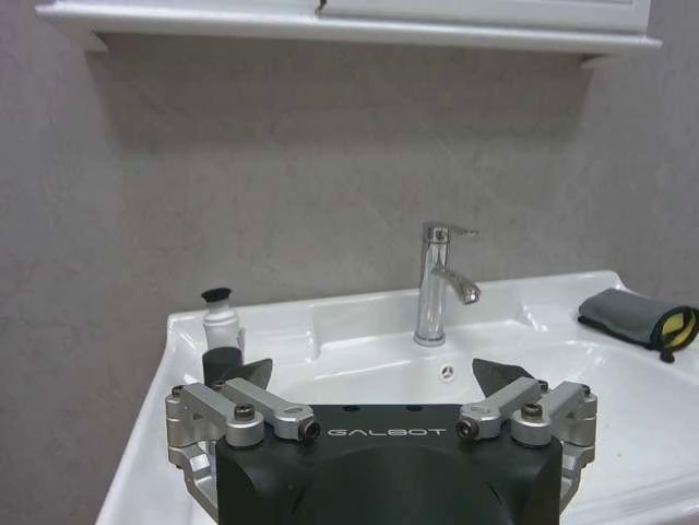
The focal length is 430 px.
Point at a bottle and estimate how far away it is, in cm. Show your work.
Pixel: (222, 322)
Endpoints: (203, 324), (239, 318)
Span in the image = √((239 - 203)² + (324 - 318)²) = 36 px
Physical span ≈ 3.8 cm
Depth = focal length × physical span / span in the image = 430 × 3.8 / 36 = 45.4 cm
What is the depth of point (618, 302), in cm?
70.5
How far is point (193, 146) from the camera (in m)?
0.614
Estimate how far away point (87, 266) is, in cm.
61.6
